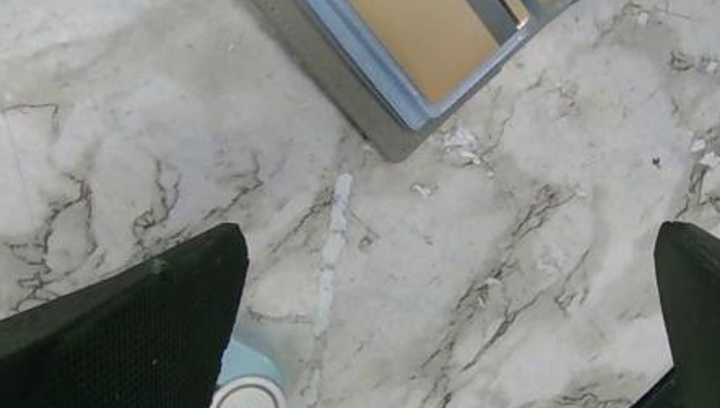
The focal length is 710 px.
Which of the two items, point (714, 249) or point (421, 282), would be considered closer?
point (714, 249)

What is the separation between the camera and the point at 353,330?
28.5 cm

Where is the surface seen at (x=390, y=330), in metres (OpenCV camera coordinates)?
(0.013, 0.050, 0.289)

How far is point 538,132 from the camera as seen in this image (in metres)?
0.290

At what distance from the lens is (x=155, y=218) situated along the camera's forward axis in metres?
0.260

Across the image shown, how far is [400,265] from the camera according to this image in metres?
0.285

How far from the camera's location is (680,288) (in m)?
0.127

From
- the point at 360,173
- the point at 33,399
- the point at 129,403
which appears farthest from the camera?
the point at 360,173

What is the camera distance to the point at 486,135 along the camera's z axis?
11.20 inches

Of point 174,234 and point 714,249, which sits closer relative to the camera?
point 714,249

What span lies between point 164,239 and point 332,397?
0.089 meters

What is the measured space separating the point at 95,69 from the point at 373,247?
0.116 meters

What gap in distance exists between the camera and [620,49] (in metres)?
0.293

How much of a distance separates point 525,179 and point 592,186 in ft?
0.110

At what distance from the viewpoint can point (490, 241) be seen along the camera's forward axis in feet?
0.962

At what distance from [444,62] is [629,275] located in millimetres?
137

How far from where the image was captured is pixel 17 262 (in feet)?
0.829

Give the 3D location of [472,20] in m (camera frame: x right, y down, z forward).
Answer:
(0.043, -0.070, 0.262)

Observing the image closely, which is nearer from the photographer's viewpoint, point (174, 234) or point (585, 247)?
point (174, 234)

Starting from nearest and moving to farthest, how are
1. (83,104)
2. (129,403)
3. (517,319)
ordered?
(129,403), (83,104), (517,319)

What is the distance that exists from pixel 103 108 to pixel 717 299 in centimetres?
20.7

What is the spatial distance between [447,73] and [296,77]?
0.183 ft

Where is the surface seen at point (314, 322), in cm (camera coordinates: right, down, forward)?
(-1.6, 4.5, 28.1)
